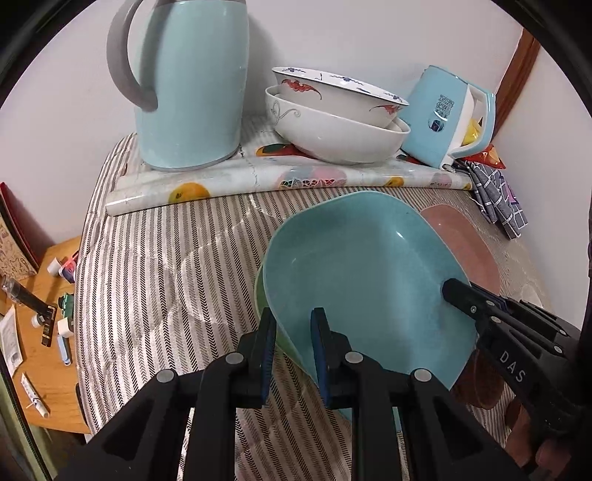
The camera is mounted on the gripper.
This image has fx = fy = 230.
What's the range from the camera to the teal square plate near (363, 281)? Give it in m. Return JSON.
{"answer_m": 0.161}
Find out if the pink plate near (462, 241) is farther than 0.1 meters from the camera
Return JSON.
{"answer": true}
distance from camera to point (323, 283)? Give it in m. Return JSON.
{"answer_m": 0.150}
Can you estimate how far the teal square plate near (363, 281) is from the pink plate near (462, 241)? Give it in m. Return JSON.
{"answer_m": 0.218}
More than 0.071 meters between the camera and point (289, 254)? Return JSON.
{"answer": true}
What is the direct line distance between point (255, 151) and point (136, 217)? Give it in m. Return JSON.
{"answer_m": 0.160}
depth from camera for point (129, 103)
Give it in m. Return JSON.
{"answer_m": 0.206}
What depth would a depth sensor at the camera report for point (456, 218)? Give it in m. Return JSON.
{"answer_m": 0.255}
